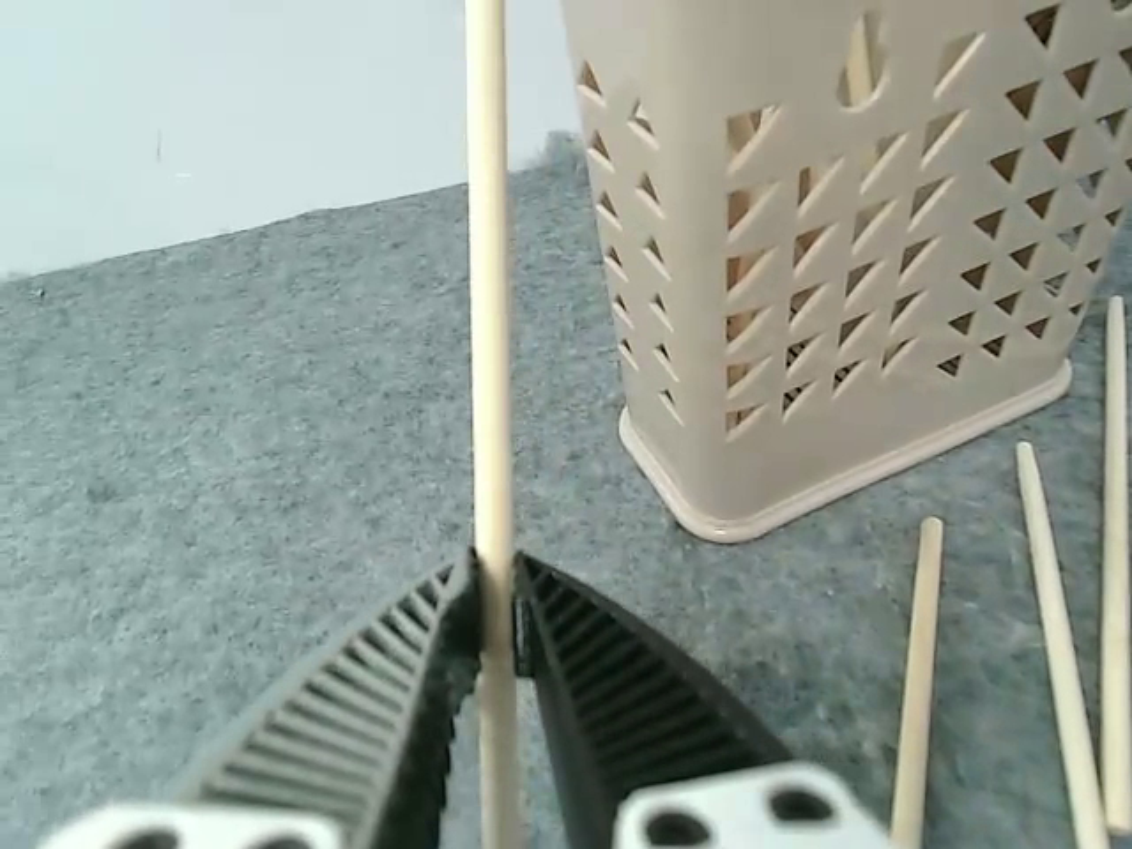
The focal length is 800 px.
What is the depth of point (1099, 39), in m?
0.175
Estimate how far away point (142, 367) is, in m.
0.357
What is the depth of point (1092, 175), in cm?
20.7
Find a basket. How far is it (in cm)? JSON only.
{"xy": [849, 230], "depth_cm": 18.5}
